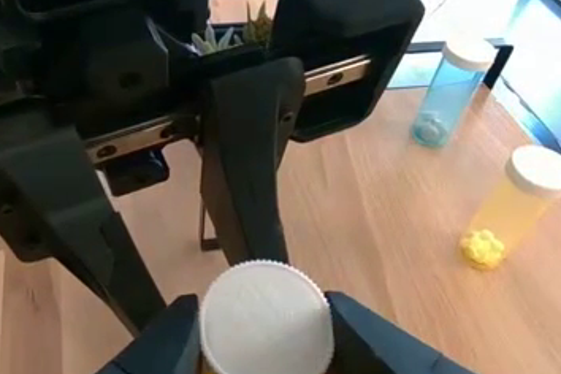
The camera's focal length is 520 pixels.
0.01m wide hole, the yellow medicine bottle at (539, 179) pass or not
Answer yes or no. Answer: No
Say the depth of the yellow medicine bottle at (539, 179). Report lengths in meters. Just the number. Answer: 0.215
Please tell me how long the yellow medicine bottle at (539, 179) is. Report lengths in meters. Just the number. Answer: 0.063
